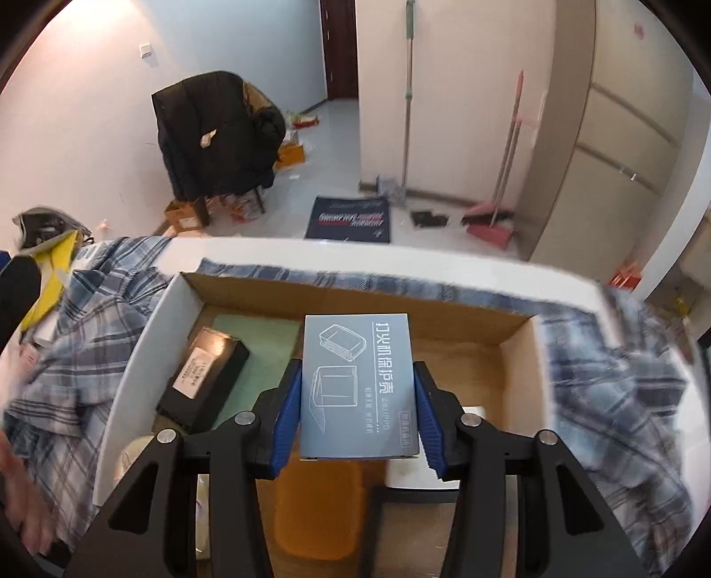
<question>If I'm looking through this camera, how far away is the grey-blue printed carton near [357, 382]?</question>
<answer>0.104 meters</answer>
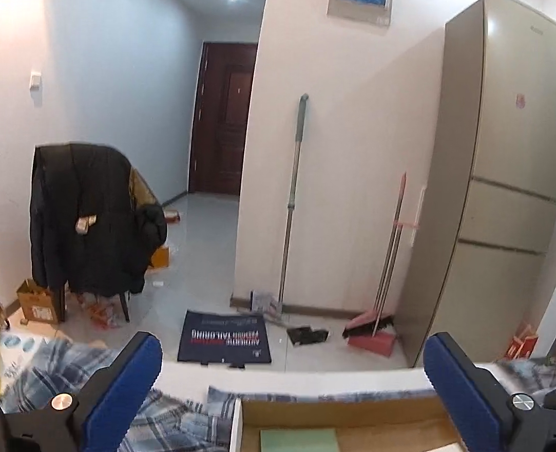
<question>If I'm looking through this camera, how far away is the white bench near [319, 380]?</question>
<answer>0.331 meters</answer>
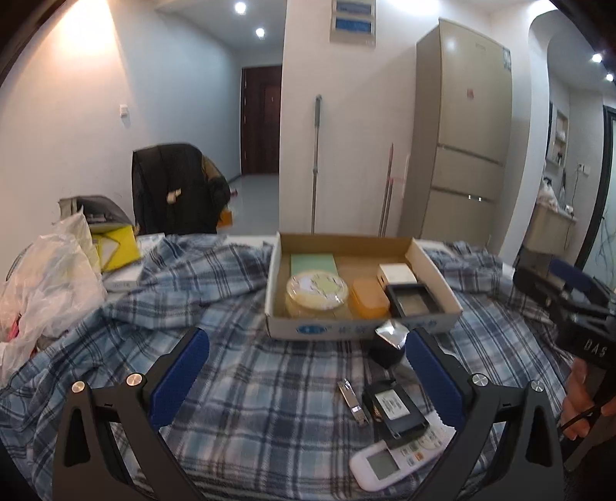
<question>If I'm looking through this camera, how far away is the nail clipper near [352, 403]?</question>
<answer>0.187 meters</answer>
